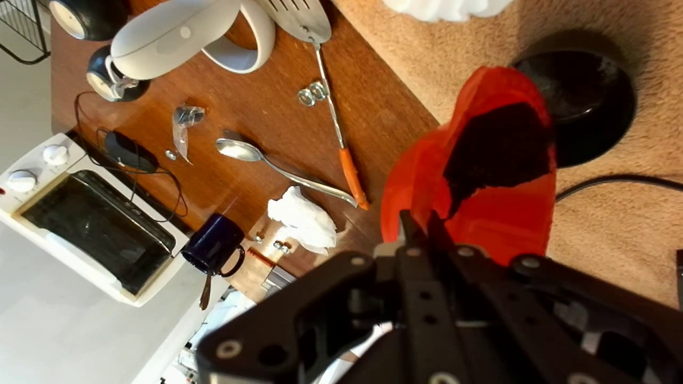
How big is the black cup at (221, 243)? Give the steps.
True size ≈ 11.0 cm
Opposite edges: (201, 270), (236, 224)
Size in pixels = √((236 - 201)² + (270 - 224)²) = 58 px
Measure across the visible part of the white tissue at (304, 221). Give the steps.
True size ≈ 10.7 cm
Opposite edges: (280, 199), (331, 247)
Size in pixels = √((331 - 280)² + (247 - 199)²) = 70 px
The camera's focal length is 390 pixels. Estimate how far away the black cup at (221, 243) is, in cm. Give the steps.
Depth = focal length × true size / size in pixels = 390 × 11.0 / 58 = 74.0 cm
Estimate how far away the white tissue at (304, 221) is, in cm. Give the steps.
Depth = focal length × true size / size in pixels = 390 × 10.7 / 70 = 59.6 cm
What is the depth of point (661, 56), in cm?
22.0
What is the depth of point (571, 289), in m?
0.107
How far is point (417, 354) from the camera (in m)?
0.075
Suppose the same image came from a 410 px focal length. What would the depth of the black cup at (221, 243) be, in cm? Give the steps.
Depth = focal length × true size / size in pixels = 410 × 11.0 / 58 = 77.8 cm
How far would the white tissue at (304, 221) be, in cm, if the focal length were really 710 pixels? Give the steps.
Depth = focal length × true size / size in pixels = 710 × 10.7 / 70 = 108.5 cm
